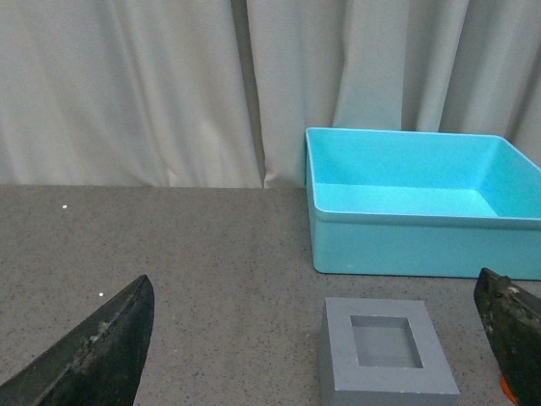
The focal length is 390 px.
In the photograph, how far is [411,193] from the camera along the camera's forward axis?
2.134 ft

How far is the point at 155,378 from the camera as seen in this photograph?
1.176ft

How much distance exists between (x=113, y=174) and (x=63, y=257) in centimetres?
18.5

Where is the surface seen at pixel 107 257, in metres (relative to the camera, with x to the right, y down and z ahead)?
(-0.214, 0.071, 0.505)

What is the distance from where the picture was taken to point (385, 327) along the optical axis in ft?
1.096

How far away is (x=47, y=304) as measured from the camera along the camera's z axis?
1.422ft

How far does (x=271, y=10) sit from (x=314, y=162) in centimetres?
24.3

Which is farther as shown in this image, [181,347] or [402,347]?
[181,347]

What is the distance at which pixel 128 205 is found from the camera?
0.611 m

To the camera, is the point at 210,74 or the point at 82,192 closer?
the point at 210,74

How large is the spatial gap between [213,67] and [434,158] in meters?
0.382

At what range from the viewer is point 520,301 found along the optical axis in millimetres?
82

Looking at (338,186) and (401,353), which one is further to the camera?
(338,186)

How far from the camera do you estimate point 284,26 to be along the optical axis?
0.509 meters

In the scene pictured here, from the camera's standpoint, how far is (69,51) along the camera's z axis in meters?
0.534

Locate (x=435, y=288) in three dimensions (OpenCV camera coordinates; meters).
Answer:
(0.204, 0.106, 0.469)

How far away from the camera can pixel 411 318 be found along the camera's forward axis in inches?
12.98

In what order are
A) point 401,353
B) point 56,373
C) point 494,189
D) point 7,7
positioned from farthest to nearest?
point 494,189 > point 7,7 > point 401,353 > point 56,373

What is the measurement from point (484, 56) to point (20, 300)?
0.701m

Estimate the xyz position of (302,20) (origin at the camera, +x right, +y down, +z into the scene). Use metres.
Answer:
(0.043, -0.247, 0.527)

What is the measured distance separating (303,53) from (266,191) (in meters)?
0.227

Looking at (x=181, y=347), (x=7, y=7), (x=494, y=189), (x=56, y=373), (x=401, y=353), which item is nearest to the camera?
(x=56, y=373)

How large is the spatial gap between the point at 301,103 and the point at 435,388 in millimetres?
423
